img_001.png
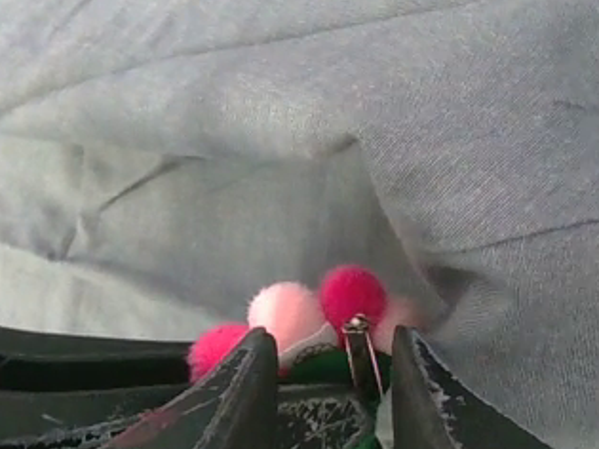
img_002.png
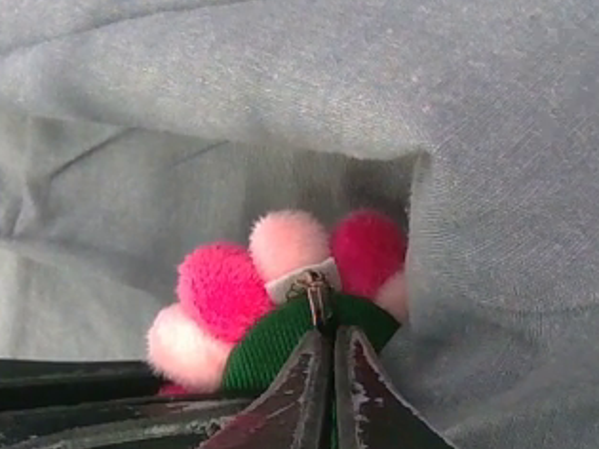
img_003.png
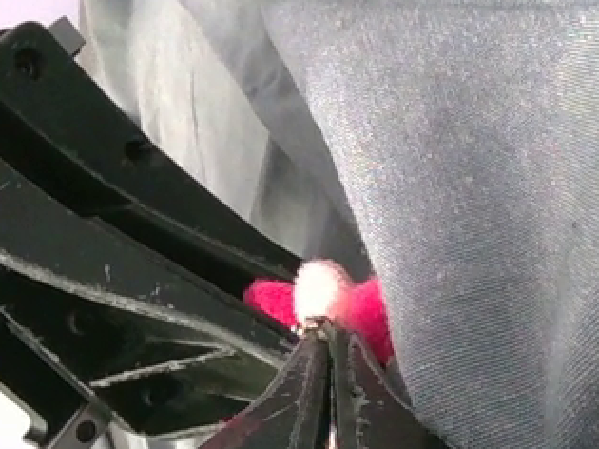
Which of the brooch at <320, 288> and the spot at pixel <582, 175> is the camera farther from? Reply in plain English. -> The brooch at <320, 288> is farther.
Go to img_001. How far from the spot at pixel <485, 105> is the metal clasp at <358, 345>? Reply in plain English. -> Looks like 0.06 m.
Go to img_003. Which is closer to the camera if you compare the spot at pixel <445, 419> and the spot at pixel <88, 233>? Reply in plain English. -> The spot at pixel <445, 419> sits closer.
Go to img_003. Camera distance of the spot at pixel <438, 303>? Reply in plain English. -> Somewhere near 0.11 m.
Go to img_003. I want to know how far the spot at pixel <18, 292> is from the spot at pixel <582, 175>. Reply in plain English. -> Best guess: 0.13 m.
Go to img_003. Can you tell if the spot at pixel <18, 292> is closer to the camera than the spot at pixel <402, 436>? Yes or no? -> No.
